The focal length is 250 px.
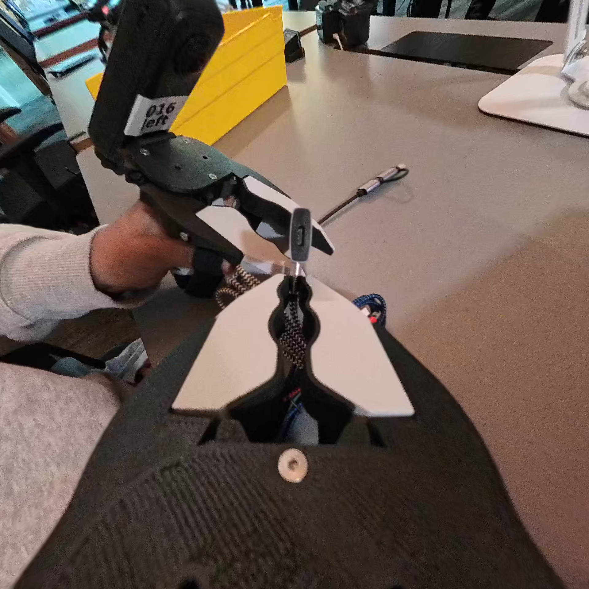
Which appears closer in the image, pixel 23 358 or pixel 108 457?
pixel 108 457

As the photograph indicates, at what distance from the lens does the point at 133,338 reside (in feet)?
3.760

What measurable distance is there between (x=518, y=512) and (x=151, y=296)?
0.298 meters

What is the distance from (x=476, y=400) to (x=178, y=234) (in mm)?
217

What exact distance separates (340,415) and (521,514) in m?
0.147

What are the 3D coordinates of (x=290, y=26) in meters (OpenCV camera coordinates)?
(-0.010, -0.752, 0.694)

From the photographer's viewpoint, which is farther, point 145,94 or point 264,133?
point 264,133

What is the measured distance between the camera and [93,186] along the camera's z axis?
42.7 centimetres

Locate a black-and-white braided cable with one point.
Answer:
(294,337)

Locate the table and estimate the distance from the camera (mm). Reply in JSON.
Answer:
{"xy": [446, 223], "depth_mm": 237}

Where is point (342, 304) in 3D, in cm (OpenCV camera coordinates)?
(2.1, 0.4, 10.7)

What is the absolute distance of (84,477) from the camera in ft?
0.169

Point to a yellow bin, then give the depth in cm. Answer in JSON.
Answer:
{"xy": [242, 73], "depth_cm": 39.9}

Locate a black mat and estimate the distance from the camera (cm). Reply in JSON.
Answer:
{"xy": [462, 48], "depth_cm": 42.1}

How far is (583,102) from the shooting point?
27.4cm

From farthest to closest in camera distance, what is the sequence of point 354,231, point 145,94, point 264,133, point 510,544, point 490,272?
point 264,133 → point 354,231 → point 490,272 → point 145,94 → point 510,544

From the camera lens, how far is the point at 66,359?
0.349 metres

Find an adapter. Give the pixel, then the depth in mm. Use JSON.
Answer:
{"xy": [382, 178], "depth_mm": 274}

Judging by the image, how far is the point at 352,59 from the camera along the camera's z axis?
0.490m

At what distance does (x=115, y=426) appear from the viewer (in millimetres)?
60

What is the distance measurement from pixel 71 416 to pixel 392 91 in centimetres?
56.3

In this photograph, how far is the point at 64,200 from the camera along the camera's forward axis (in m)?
0.832
